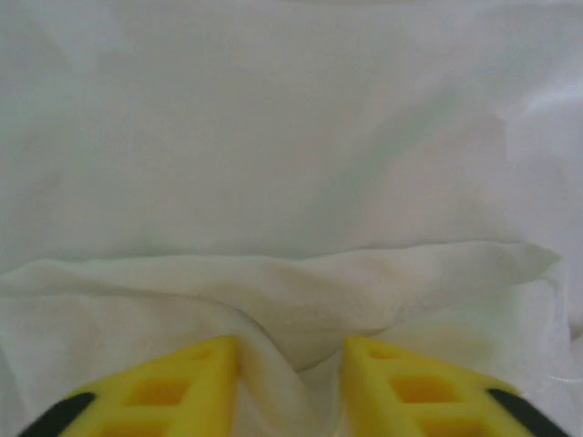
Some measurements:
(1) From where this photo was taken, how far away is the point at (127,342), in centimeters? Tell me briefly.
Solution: From the lens, the point at (127,342) is about 9.7 centimeters away.
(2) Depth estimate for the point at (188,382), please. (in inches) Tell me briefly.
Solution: The camera sees the point at (188,382) at a depth of 2.8 inches.
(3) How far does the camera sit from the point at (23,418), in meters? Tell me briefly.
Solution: The distance from the camera to the point at (23,418) is 0.107 meters.
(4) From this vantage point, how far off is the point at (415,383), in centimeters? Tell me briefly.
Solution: From the viewpoint of this photo, the point at (415,383) is 7.1 centimeters away.
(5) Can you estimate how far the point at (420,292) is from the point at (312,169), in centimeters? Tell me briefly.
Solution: The point at (420,292) lies at a distance from the point at (312,169) of about 4.7 centimeters.
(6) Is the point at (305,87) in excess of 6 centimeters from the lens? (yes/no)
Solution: Yes
